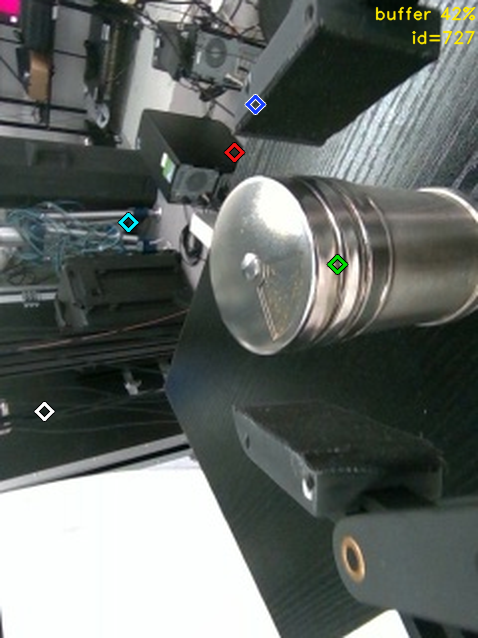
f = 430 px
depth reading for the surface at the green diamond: 0.09 meters
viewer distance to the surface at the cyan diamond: 2.37 meters
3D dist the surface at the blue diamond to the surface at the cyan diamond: 2.42 meters
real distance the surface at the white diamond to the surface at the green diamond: 1.98 meters
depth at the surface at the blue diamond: 0.09 meters
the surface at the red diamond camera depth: 1.67 meters
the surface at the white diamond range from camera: 1.83 meters
